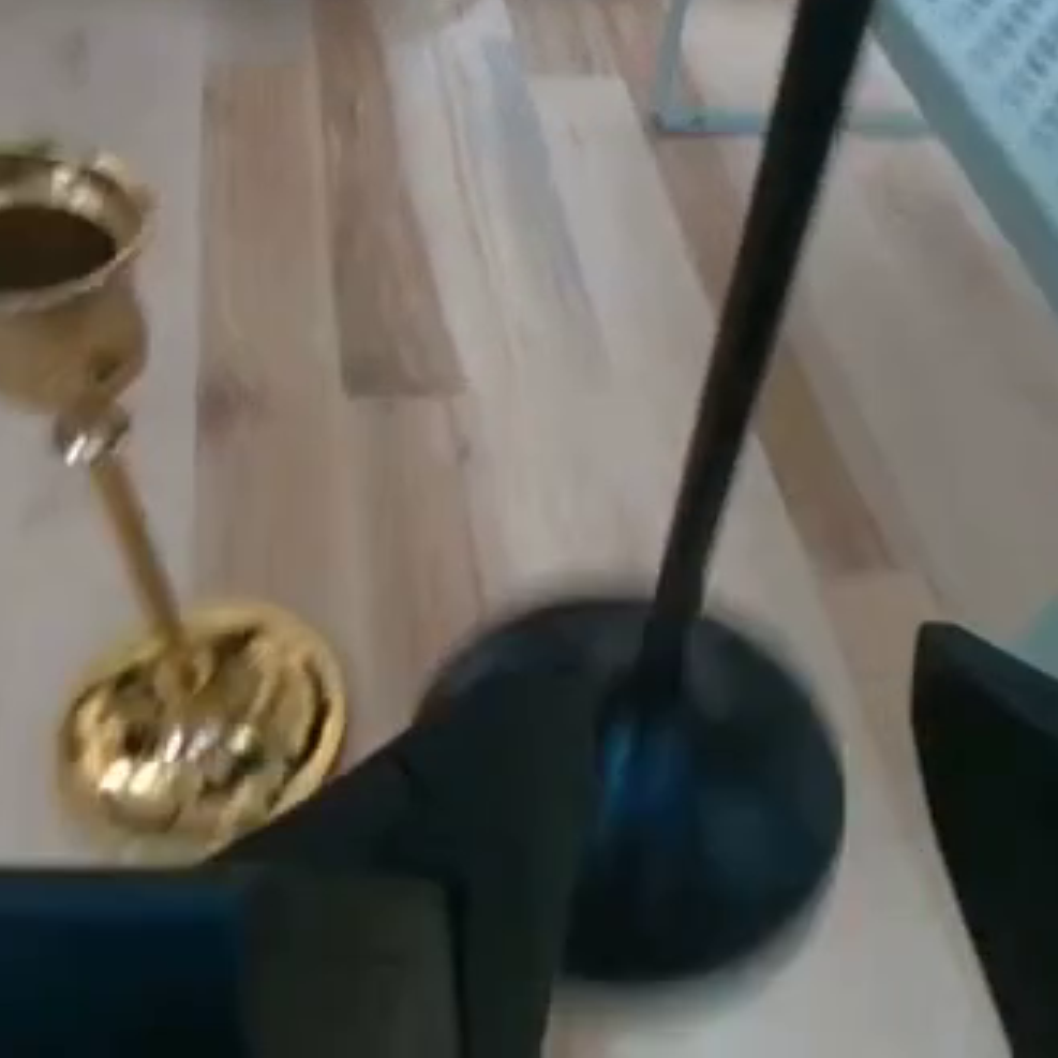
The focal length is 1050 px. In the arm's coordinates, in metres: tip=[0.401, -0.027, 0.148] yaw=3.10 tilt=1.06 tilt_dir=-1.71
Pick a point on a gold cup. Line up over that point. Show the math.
Gold cup: at (8, 223)
Going straight down, the gripper lands at: (581, 1021)
Gap right in the picture ~ -0.097 m
Gap up in the picture ~ 0.059 m
Picture right, in the arm's axes = (cos(yaw), sin(yaw)) = (cos(3.10), sin(3.10)) = (-0.999, 0.042)
Picture up, in the arm's axes = (-sin(yaw), cos(yaw)) = (-0.042, -0.999)
Move = gap right * picture right + gap up * picture up = -0.097 * (-0.999, 0.042) + 0.059 * (-0.042, -0.999) = (0.094, -0.063) m
Target = tip + move = (0.401, -0.027) + (0.094, -0.063) = (0.495, -0.090) m
Length of the move = sqrt(0.094**2 + (-0.063)**2) = 0.113 m
Already lined up (within 0.02 m)? 0.113 >= 0.02, so no
